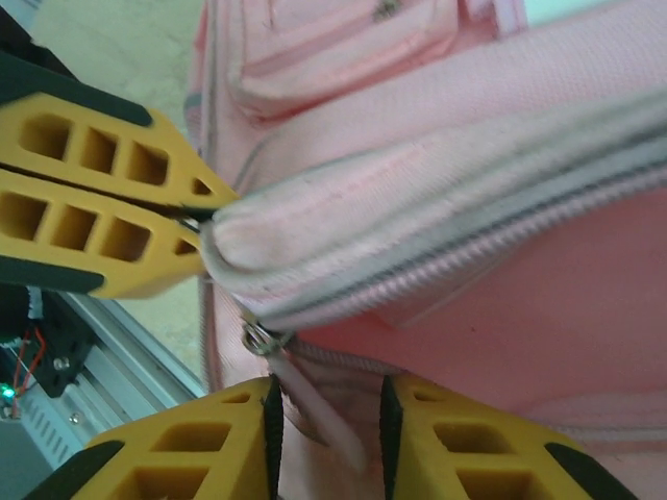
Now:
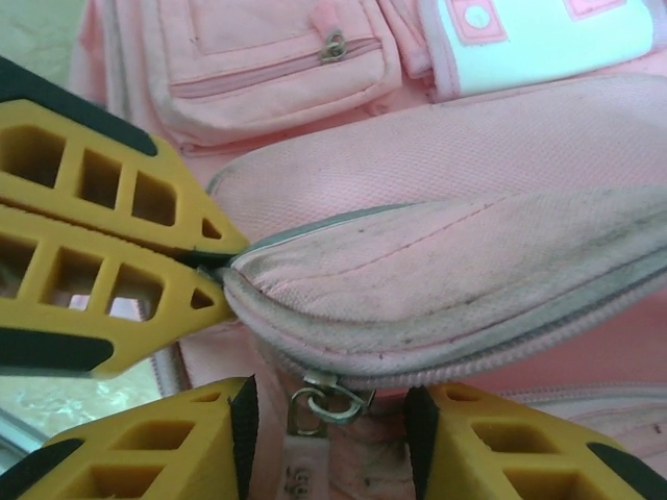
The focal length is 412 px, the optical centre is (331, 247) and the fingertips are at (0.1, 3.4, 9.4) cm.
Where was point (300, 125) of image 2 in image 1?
[345, 86]
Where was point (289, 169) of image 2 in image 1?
[321, 128]
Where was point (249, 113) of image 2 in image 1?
[301, 81]
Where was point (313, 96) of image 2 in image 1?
[357, 56]
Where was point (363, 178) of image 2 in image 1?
[381, 129]
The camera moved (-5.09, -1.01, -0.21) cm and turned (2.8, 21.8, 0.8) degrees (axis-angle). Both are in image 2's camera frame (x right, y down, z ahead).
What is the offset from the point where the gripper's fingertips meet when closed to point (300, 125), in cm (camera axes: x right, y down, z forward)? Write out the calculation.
In image 1: (345, 86)
Lens distortion: small
Corrected for the turn = (345, 86) rotated by (-2.8, -21.8, -0.8) degrees = (181, 101)
Parallax in x = 181 − 300 = -119 px
Pixels from centre = 181 − 331 = -150 px
Depth = (focal length × move right − pixels from centre × move ahead) ÷ parallax = (412 × (-5.09) − (-150) × (-0.21)) ÷ (-119) = (-2097.08 − 31.5) ÷ (-119) = -2128.58 ÷ (-119) = 17.9 cm
Right of the camera = (x − centre x) × depth ÷ focal length = (300 − 331) × 17.9 ÷ 412 = -1.3 cm
Down from the camera = (y − centre y) × depth ÷ focal length = (125 − 247) × 17.9 ÷ 412 = -5.3 cm
From the fingertips = (right, down, depth) − fingertips = (-1.3, -5.3, 17.9) − (0.1, 3.4, 9.4) = (-1.4, -8.7, 8.5) cm
Between the fingers? no
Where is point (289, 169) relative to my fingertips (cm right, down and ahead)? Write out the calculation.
In image 1: (321, 128)
Lens distortion: small
Corrected for the turn = (321, 128) rotated by (-2.8, -21.8, -0.8) degrees = (154, 142)
Parallax in x = 154 − 289 = -135 px
Pixels from centre = 154 − 331 = -177 px
Depth = (focal length × move right − pixels from centre × move ahead) ÷ parallax = (412 × (-5.09) − (-177) × (-0.21)) ÷ (-135) = (-2097.08 − 37.17) ÷ (-135) = -2134.25 ÷ (-135) = 15.8 cm
Right of the camera = (x − centre x) × depth ÷ focal length = (289 − 331) × 15.8 ÷ 412 = -1.6 cm
Down from the camera = (y − centre y) × depth ÷ focal length = (169 − 247) × 15.8 ÷ 412 = -3.0 cm
From the fingertips = (right, down, depth) − fingertips = (-1.6, -3.0, 15.8) − (0.1, 3.4, 9.4) = (-1.7, -6.4, 6.4) cm
Between the fingers? no
